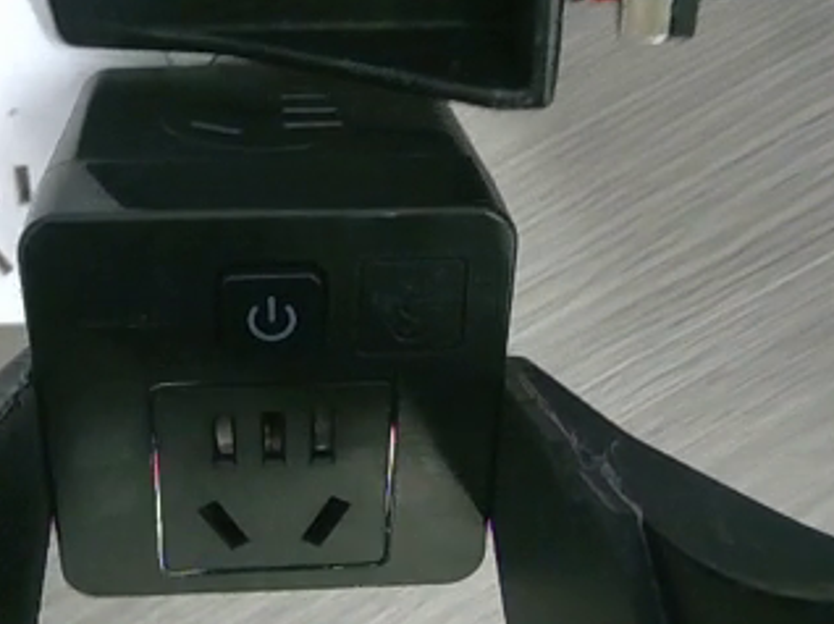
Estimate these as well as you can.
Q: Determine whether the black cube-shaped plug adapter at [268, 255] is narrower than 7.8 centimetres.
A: Yes
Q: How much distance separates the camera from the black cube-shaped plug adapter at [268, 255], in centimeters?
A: 12 centimetres
